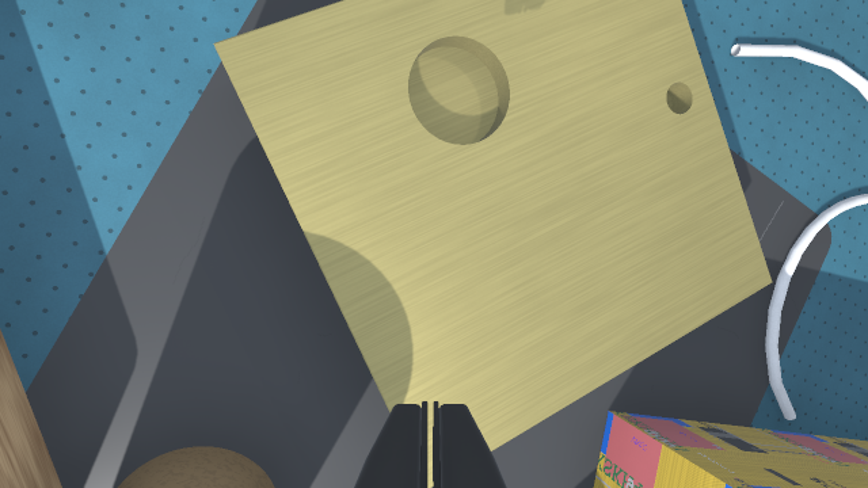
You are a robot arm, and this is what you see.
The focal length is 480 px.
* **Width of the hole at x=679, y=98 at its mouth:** 15 millimetres
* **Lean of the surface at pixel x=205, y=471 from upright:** 3 degrees
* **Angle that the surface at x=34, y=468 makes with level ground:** 90 degrees
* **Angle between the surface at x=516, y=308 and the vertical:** 90 degrees
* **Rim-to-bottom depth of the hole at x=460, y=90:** 12 millimetres
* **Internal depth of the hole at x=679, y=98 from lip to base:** 13 millimetres
